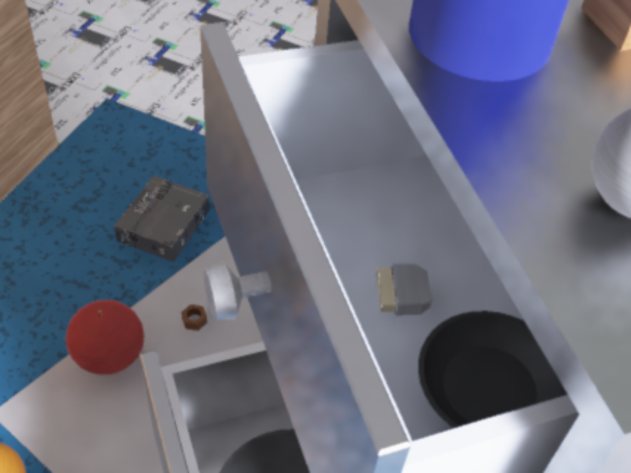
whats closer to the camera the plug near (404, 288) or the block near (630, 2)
the block

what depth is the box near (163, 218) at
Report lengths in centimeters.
103.3 centimetres

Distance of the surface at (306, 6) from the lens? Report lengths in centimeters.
256.0 centimetres

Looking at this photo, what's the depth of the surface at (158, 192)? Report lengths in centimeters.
106.0 centimetres

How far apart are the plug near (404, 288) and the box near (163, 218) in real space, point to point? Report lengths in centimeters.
62.4 centimetres

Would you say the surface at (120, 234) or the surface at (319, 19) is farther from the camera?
the surface at (120, 234)

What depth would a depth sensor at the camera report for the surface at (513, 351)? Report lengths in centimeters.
44.1 centimetres

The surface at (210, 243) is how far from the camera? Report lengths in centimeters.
105.0 centimetres

